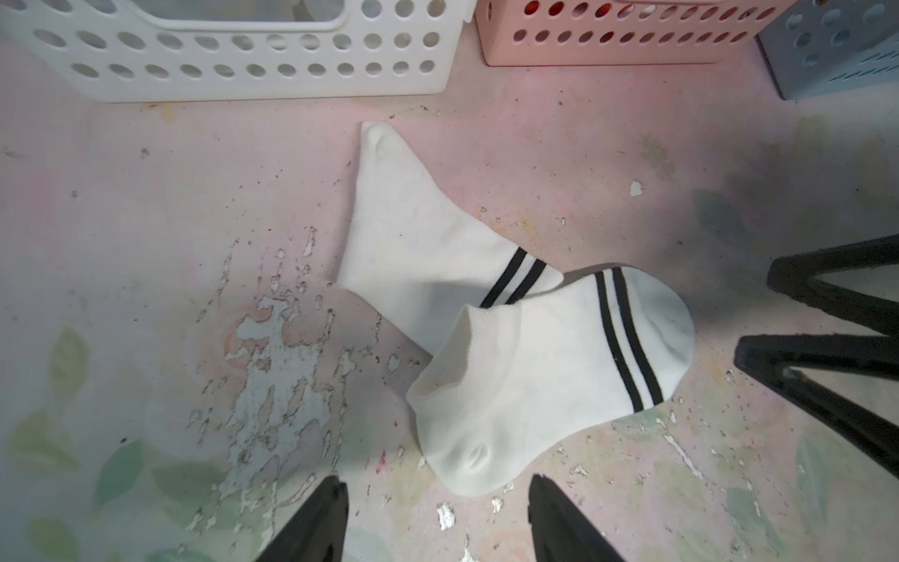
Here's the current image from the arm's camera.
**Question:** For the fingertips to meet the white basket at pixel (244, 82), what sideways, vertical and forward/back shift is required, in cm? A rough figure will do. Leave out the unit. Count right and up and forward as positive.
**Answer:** [-10, 11, 13]

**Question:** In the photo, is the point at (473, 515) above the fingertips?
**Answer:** no

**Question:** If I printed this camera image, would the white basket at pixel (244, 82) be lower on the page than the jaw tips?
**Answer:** no

